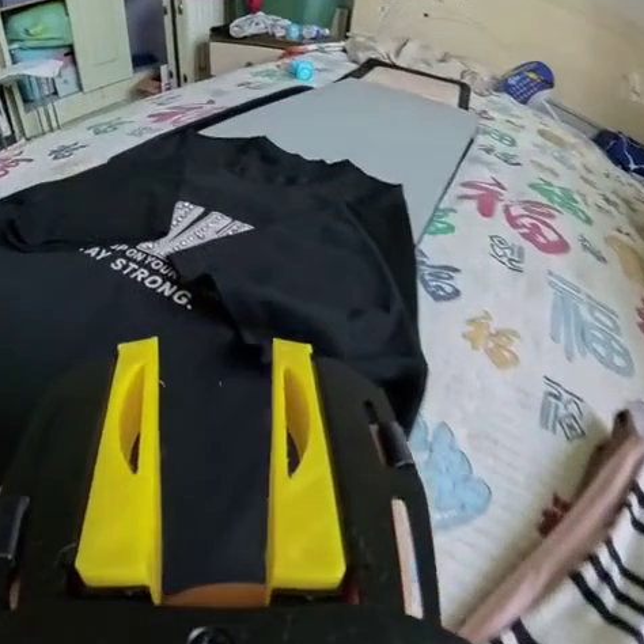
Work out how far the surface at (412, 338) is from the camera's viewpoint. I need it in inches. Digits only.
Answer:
12.4
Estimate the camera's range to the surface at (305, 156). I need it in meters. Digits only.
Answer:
0.562
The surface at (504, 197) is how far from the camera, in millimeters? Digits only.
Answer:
604
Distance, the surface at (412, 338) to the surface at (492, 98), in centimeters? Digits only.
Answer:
139.3
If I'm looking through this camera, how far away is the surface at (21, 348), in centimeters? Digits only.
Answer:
24.7
